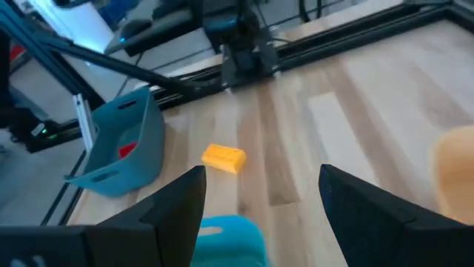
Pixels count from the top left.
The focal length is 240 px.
Projected onto the approach axis, the distance from the fingertips to the yellow block located at 224,158 comes to 8.9 inches.
Laterally, the yellow block located at 224,158 lies away from the gripper tips by 1.4 inches left.
